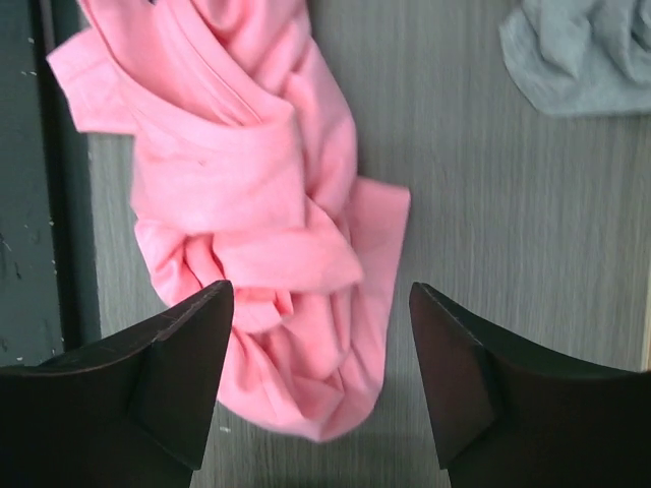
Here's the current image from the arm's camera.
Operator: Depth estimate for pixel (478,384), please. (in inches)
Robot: 3.3 inches
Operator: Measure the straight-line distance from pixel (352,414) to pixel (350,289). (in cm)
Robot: 9.8 centimeters
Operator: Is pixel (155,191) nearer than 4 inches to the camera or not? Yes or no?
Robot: no
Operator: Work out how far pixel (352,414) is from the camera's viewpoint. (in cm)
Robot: 29.6 centimeters
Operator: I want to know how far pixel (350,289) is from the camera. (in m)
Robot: 0.275 meters
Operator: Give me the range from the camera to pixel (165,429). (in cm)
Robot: 9.0 centimeters
